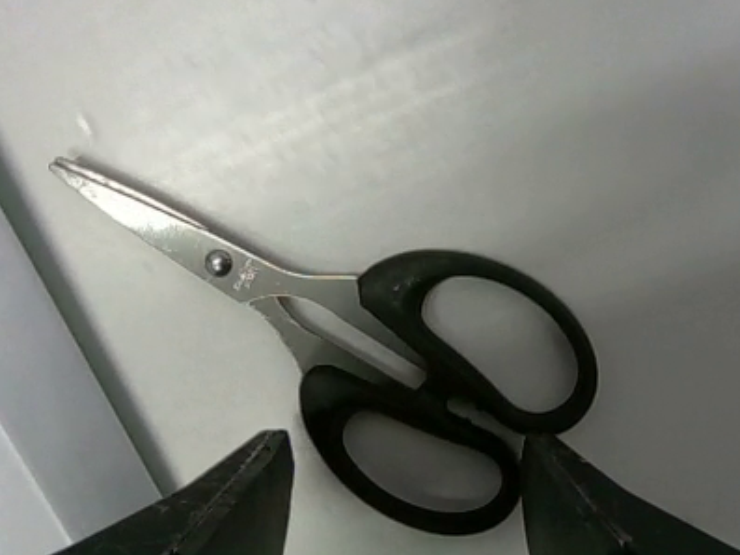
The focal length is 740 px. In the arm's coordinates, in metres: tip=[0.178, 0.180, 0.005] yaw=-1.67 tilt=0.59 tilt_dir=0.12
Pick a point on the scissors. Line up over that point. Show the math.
Scissors: at (379, 302)
Where the gripper would land: (405, 444)
Offset right in the image ≈ -0.005 m
Offset up in the image ≈ 0.030 m
Image right, in the arm's axes = (cos(yaw), sin(yaw)) = (cos(-1.67), sin(-1.67)) = (-0.099, -0.995)
Image up, in the arm's axes = (-sin(yaw), cos(yaw)) = (0.995, -0.099)
Move = offset right × image right + offset up × image up = -0.005 × (-0.099, -0.995) + 0.030 × (0.995, -0.099) = (0.030, 0.002) m
Goal = tip + move = (0.178, 0.180) + (0.030, 0.002) = (0.208, 0.182) m
Length of the move = √(0.030² + 0.002²) = 0.030 m
Lined up to begin with (within 0.02 m)? 0.030 ≥ 0.02, so no
